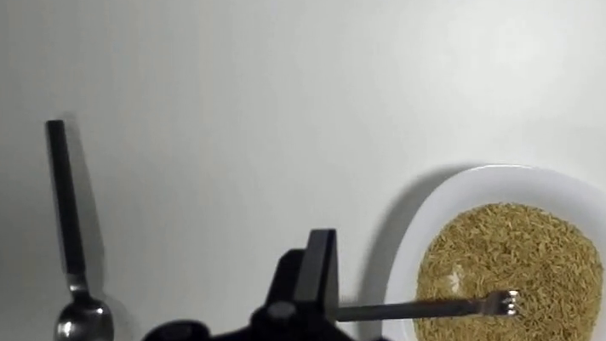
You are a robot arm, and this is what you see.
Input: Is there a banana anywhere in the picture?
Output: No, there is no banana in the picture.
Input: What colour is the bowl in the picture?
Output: The bowl is white.
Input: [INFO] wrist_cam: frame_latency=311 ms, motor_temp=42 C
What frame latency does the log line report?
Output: 311 ms
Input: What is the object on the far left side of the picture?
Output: A spoon
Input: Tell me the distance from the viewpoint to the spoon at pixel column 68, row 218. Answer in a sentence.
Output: Seen from the camera, the spoon at pixel column 68, row 218 lies at a depth of 44.7 centimeters.
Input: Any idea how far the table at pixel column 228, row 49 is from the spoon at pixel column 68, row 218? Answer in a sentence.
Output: Between the table at pixel column 228, row 49 and the spoon at pixel column 68, row 218, the distance is 16.9 centimeters.
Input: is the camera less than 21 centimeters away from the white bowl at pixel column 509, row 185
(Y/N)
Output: N
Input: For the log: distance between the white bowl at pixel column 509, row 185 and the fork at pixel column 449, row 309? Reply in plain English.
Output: Straight-line distance, the white bowl at pixel column 509, row 185 to the fork at pixel column 449, row 309: 10.9 centimeters.
